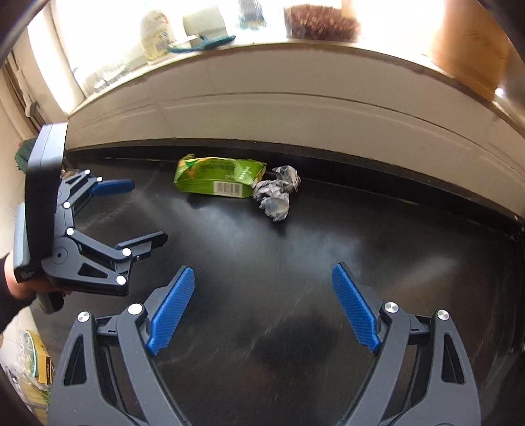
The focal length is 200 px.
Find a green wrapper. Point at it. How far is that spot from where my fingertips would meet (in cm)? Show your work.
Where the fingertips would meet: pixel (265, 270), depth ≈ 12.9 cm
Green wrapper: pixel (234, 178), depth ≈ 24.9 cm
Ahead = object depth - fingertip depth = 24.9 - 12.9 = 12.0 cm
Right of the fingertips ≈ -3.9 cm
Down from the fingertips ≈ -8.3 cm
Straight-line distance = √(ahead² + right² + down²) = √(12.0² + (-3.9)² + (-8.3)²) = 15.1 cm
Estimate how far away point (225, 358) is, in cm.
16.3
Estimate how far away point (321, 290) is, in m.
0.189
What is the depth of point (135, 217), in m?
0.277
